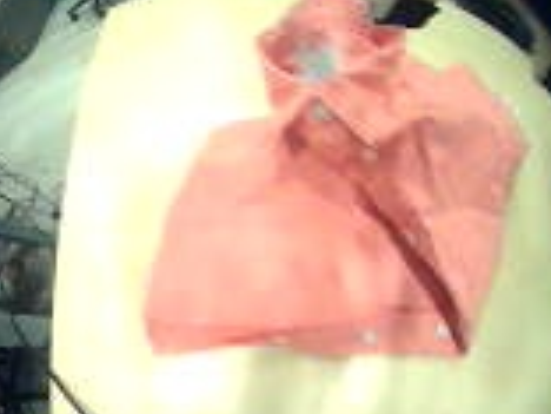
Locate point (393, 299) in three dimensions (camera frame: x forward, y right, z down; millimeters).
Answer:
(219, 102, 67)

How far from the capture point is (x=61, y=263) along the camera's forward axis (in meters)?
0.237

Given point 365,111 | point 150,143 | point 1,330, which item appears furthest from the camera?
point 1,330

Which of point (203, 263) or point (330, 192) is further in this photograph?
point (330, 192)

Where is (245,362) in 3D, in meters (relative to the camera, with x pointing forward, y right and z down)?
(0.209, -0.019, 0.134)

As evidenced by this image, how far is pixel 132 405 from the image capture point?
7.29 inches

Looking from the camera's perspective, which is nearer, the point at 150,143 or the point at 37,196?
the point at 150,143

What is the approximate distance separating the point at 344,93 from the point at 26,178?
154.6 cm

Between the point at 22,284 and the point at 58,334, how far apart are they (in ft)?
3.171

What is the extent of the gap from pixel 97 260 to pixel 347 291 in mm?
249

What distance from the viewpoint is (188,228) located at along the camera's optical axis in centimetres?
23.1

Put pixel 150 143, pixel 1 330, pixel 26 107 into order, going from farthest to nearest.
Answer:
1. pixel 26 107
2. pixel 1 330
3. pixel 150 143

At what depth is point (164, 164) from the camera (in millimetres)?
274

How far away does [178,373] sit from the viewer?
201mm

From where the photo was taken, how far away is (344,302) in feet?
0.698

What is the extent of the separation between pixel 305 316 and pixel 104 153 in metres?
0.283

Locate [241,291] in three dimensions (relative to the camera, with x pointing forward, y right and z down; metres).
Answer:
(0.205, -0.024, 0.066)

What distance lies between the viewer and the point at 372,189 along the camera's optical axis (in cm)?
22.7

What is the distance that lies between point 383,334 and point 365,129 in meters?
0.154

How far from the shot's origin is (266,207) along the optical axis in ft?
0.794

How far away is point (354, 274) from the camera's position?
22.3 cm

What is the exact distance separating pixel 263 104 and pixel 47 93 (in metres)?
1.693
